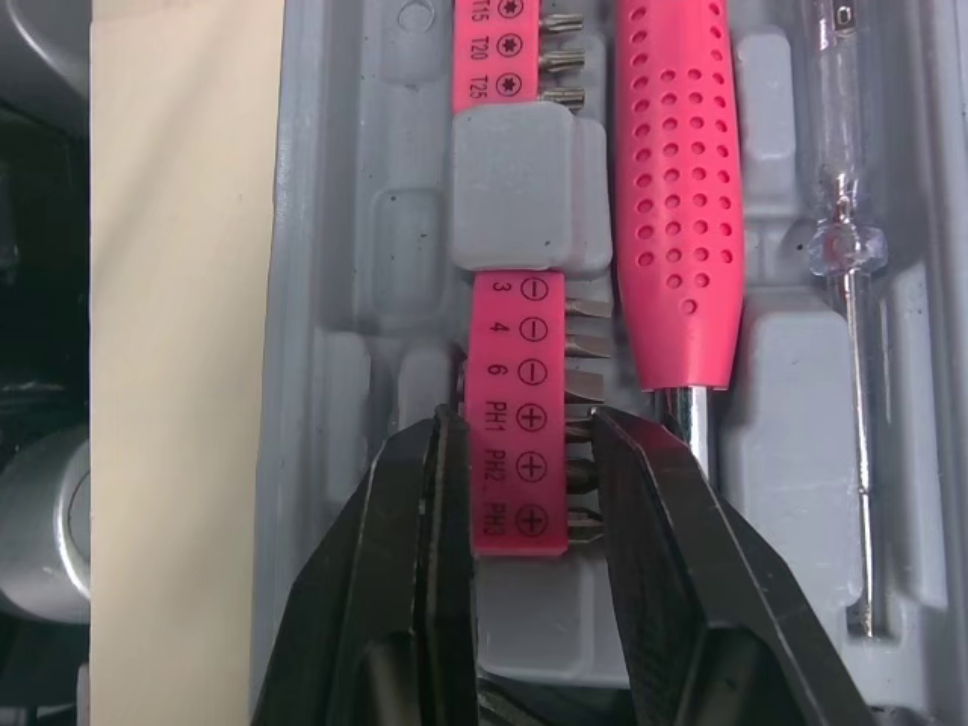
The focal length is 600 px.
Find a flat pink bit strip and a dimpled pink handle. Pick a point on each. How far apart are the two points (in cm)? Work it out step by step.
Flat pink bit strip: pixel (515, 363), depth ~ 9.8 cm
Dimpled pink handle: pixel (675, 195), depth ~ 9.6 cm
Offset in the image plane ~ 3.8 cm
Depth offset = 9.8 - 9.6 = 0.2 cm
Total distance = sqrt(offset in the image plane**2 + depth offset**2) = sqrt(3.8**2 + 0.2**2) = 3.8 cm
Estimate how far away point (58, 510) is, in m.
0.243
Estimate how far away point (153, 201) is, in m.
0.127
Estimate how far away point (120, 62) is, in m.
0.131
